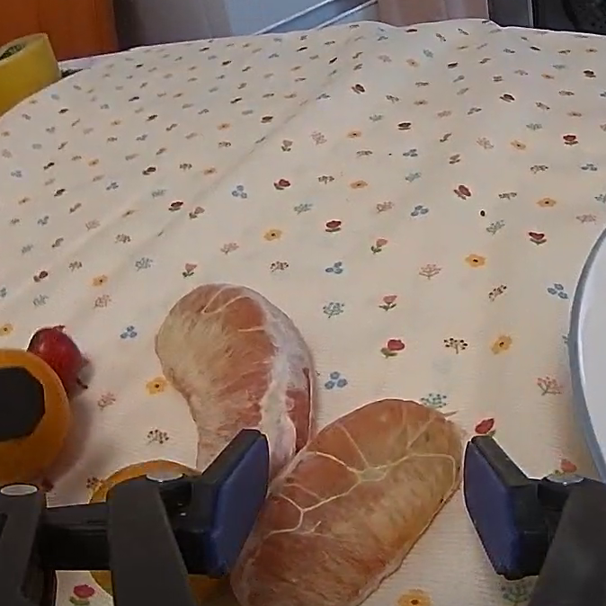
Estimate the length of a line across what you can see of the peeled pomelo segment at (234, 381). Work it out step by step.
Physical span ≈ 4.2 cm
Edges: (185, 399), (309, 355)
Span in pixels = sqrt((309 - 185)^2 + (399 - 355)^2) = 132 px
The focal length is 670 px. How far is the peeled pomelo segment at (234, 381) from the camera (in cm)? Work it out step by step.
Distance = focal length * physical span / span in pixels = 670 * 4.2 / 132 = 21.3 cm
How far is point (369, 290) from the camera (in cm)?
24.4
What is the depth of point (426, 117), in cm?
34.4
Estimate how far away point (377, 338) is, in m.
0.22
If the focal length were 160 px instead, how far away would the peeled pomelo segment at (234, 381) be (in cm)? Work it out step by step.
Distance = focal length * physical span / span in pixels = 160 * 4.2 / 132 = 5.1 cm
